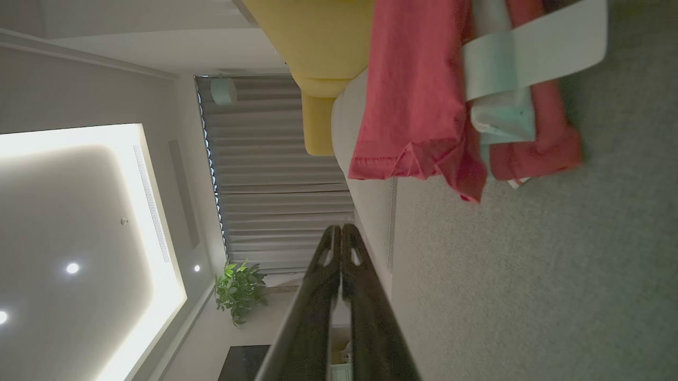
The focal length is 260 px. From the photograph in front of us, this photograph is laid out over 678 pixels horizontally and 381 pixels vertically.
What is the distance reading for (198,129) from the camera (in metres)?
3.455

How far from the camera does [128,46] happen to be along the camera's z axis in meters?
1.859

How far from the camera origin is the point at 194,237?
363.8 centimetres

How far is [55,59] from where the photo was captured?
1782 mm

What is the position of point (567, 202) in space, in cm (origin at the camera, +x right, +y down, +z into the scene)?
(10.5, 0.5, 11.7)

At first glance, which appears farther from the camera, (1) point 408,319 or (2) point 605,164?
(1) point 408,319

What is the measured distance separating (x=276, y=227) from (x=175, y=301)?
1.570 m

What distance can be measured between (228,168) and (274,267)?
5.453 ft

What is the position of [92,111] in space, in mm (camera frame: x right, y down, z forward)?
(-1997, -646, 2112)

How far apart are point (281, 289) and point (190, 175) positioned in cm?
199.4

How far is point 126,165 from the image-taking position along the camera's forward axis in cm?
264.3

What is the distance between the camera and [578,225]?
0.112 metres

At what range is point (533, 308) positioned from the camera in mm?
133

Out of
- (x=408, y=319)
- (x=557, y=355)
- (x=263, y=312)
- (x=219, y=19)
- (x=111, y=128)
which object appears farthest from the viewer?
(x=263, y=312)

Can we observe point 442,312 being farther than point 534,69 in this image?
Yes

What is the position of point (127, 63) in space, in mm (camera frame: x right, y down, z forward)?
(-1905, -1146, 2387)

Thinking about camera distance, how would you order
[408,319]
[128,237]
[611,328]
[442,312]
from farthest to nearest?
1. [128,237]
2. [408,319]
3. [442,312]
4. [611,328]

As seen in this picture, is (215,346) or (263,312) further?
(263,312)

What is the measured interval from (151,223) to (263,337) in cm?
184.7

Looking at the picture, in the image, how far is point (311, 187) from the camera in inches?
149.18

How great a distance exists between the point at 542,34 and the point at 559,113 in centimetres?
3.3

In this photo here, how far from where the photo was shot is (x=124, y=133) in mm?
2530

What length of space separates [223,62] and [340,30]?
2.373 m
